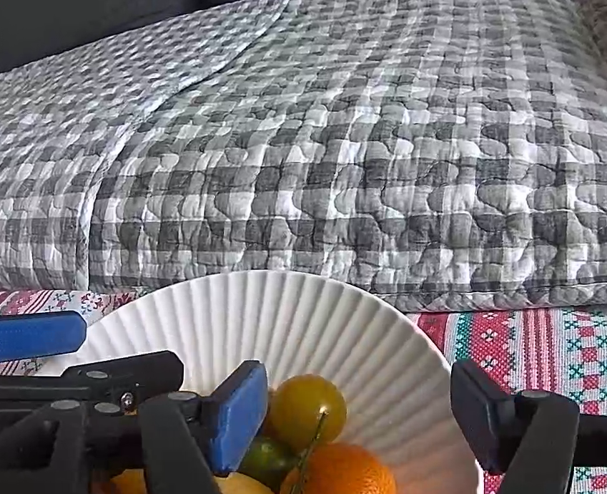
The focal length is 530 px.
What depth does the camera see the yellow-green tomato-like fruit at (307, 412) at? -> about 18.6 centimetres
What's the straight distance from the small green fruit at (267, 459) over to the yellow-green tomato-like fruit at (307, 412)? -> about 2.4 centimetres
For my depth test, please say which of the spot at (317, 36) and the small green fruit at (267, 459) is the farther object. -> the spot at (317, 36)
